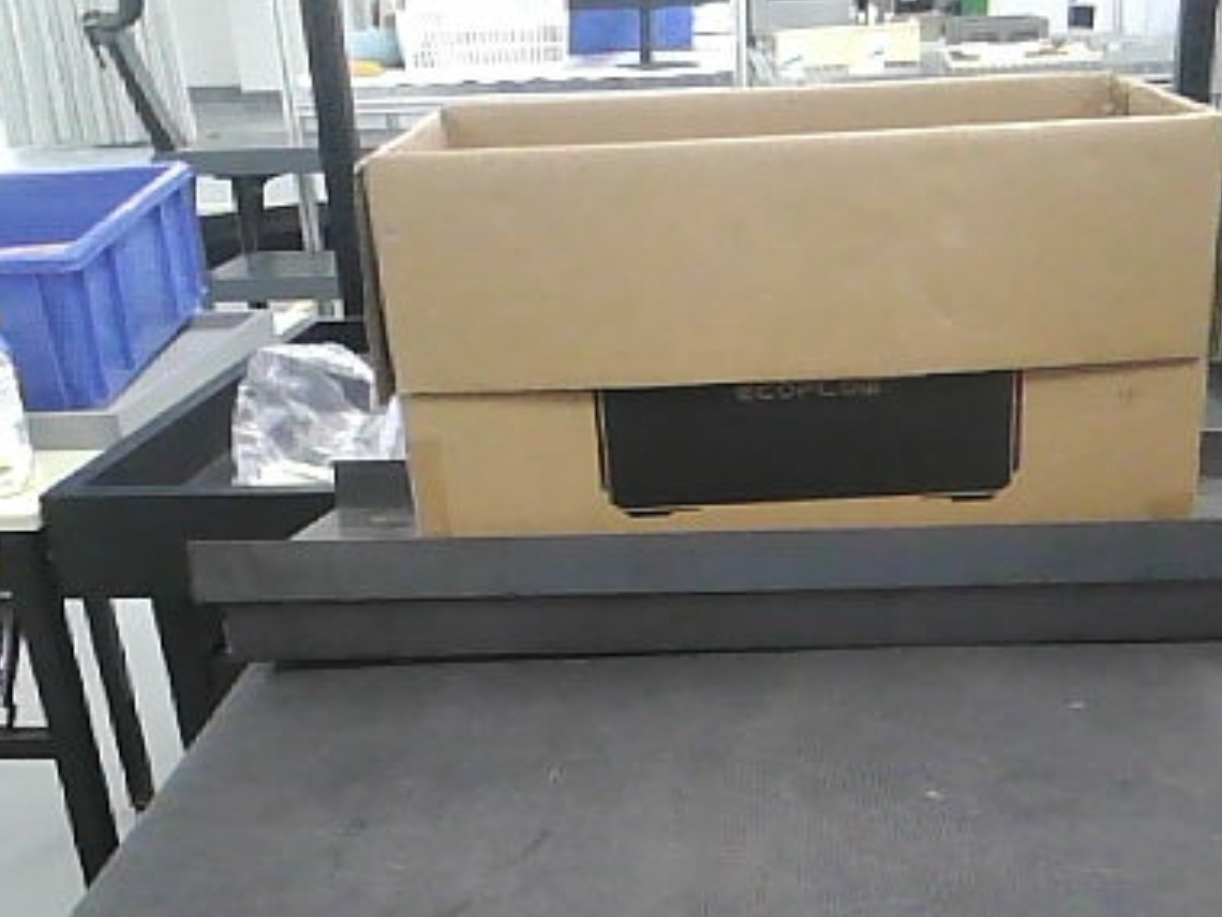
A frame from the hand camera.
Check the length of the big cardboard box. About 45.2 cm
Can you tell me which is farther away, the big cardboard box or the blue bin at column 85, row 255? The blue bin
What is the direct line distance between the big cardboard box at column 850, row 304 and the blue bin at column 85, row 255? About 89.3 cm
